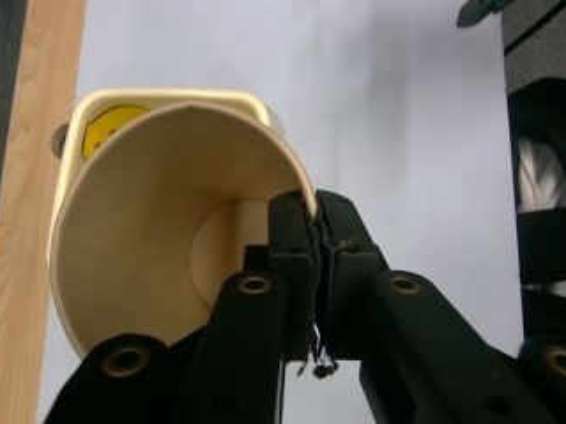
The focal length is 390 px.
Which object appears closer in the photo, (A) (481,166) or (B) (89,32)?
(A) (481,166)

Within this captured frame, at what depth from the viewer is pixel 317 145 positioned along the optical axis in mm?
434

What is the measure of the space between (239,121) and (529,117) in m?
0.462

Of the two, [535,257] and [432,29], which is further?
[432,29]

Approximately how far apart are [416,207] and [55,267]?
373 millimetres

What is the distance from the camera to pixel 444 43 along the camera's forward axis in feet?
1.458

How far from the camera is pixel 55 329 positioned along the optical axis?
418mm

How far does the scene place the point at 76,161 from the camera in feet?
0.983

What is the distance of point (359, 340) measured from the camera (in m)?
0.084

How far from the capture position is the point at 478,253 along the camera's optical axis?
15.83 inches

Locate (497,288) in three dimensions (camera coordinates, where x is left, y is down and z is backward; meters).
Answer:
(-0.218, 0.078, -0.395)

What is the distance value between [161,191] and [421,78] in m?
0.376

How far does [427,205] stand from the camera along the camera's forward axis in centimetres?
41.4

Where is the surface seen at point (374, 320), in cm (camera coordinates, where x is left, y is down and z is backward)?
(-1.7, 2.1, -7.4)

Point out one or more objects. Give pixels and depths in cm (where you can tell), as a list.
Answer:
- cup (152, 239): 16.6 cm
- tub (234, 101)

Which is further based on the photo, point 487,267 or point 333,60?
point 333,60

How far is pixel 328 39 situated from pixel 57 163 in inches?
14.45

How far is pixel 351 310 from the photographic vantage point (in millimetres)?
83
